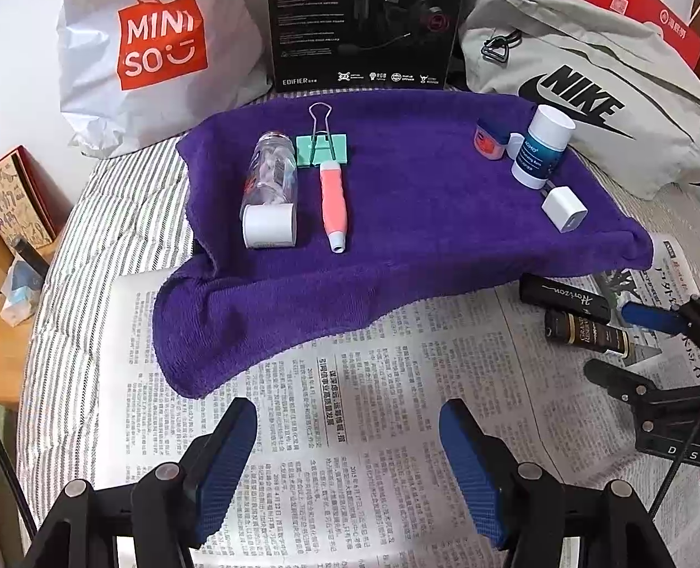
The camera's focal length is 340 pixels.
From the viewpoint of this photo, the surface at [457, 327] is 200 millimeters away.
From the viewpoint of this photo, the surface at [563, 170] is 268 millimeters away.
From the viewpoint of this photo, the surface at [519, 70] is 300 millimeters away.
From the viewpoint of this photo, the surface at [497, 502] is 60 millimeters away.
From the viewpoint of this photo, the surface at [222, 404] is 170 millimeters away.
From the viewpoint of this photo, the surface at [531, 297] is 204 millimeters away.
